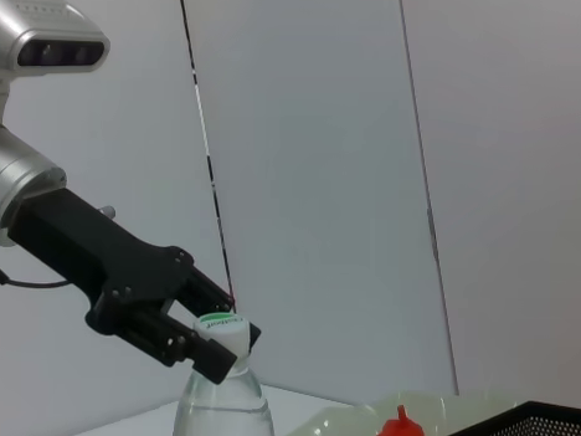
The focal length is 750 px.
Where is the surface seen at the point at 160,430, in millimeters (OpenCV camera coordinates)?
(-151, 247, 868)

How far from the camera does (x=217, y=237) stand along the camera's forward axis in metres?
1.033

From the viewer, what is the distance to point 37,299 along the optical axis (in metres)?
0.898

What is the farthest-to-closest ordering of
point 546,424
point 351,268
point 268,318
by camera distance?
point 268,318, point 351,268, point 546,424

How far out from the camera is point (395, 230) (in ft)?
2.448

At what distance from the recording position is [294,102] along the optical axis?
0.851 meters

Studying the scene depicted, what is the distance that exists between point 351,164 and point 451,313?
7.44 inches

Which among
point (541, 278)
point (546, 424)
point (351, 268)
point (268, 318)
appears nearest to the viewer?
point (546, 424)

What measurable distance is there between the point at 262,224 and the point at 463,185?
34.0cm

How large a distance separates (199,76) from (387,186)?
1.257 feet

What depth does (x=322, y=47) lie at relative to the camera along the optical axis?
0.797 metres

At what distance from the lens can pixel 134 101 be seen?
97.6cm

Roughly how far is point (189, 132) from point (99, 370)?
0.333 meters

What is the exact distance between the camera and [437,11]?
65.8cm

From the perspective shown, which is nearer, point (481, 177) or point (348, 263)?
point (481, 177)

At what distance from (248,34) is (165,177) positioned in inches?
8.66

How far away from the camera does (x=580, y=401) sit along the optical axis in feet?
1.968

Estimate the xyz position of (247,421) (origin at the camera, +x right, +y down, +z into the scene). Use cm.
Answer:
(-2.4, 11.5, 42.1)

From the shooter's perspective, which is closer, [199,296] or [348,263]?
[199,296]

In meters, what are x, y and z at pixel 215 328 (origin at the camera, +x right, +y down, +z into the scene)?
(-0.043, 0.063, 0.426)

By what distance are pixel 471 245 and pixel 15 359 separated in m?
0.546

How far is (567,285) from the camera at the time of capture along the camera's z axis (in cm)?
59.3
